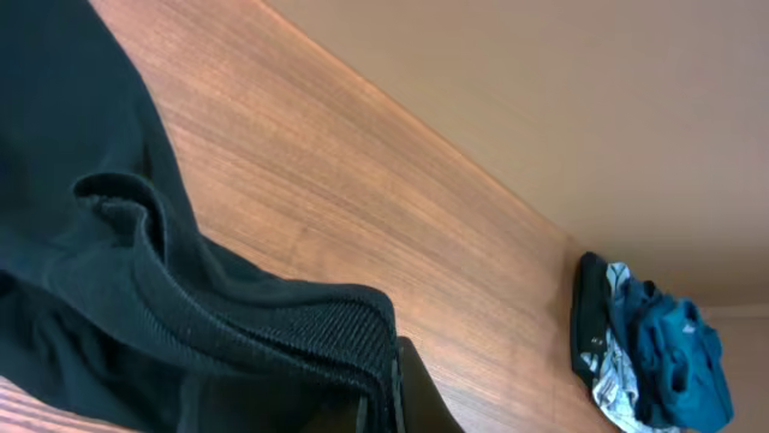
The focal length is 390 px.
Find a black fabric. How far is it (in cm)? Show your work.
Position in the image: (591, 295)
Edge pixels: (586, 384), (593, 253)
Size in the image = √((593 - 586)² + (384 - 253)²) = 131 px
Real size ≈ 24.4 cm
Depth = focal length × real size / size in the image = 390 × 24.4 / 131 = 72.6 cm
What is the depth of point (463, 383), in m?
0.504
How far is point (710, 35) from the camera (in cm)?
43.8
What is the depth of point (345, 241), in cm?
47.4
